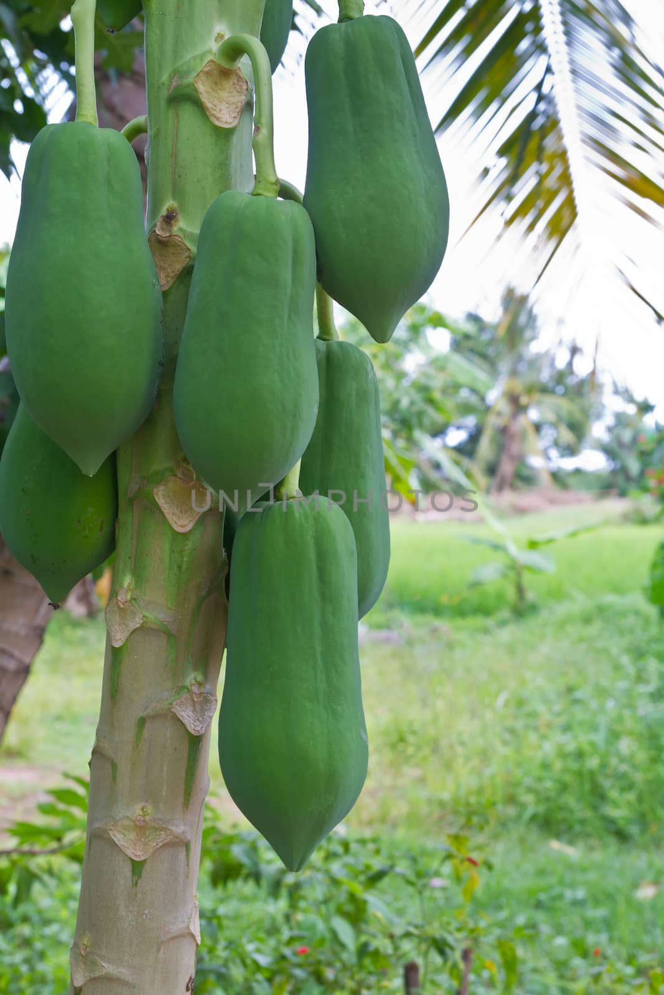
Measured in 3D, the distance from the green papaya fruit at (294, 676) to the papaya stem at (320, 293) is 11.9 in.
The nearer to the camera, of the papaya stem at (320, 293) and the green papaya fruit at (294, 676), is the green papaya fruit.
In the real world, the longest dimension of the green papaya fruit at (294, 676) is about 9.4 in.
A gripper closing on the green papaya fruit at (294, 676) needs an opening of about 3.3 in.
